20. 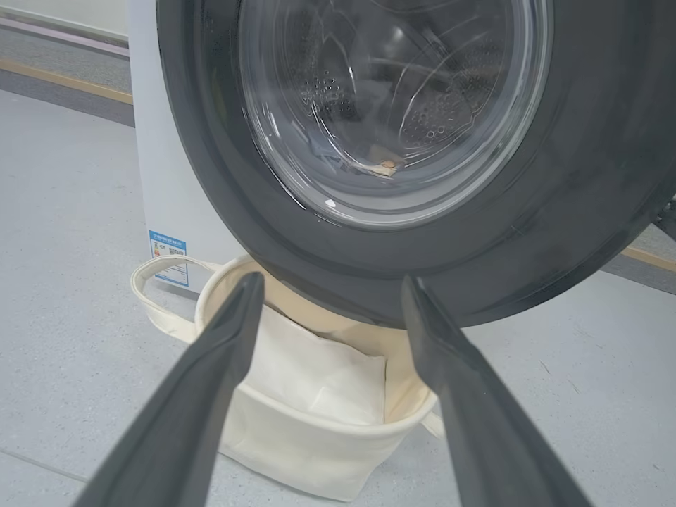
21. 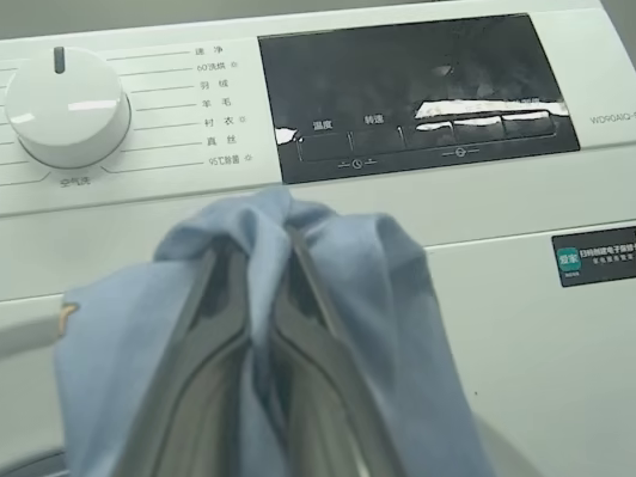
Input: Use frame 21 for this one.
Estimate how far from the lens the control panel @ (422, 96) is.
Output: Approximately 0.305 m.
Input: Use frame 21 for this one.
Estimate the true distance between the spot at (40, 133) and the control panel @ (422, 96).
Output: Just about 0.188 m.
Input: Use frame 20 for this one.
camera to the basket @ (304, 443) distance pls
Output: About 0.368 m.
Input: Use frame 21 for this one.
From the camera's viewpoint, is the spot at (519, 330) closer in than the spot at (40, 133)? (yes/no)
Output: No
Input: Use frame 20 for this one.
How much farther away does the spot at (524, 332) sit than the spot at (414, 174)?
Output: The spot at (524, 332) is farther by 0.376 m.
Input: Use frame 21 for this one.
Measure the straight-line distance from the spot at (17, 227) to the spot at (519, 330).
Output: Best guess: 0.237 m.
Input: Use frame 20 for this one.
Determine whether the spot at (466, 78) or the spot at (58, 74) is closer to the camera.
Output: The spot at (466, 78) is closer to the camera.
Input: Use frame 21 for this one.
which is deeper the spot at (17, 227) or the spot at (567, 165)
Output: The spot at (567, 165), it's more distant.
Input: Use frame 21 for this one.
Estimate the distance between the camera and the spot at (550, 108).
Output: Close to 0.317 m.
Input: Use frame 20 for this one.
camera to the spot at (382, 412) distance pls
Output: 0.486 m.
